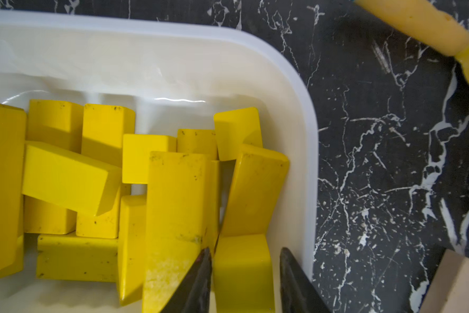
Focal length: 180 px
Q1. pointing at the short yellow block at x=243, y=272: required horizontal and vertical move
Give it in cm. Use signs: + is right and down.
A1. (-0.2, 0.0)

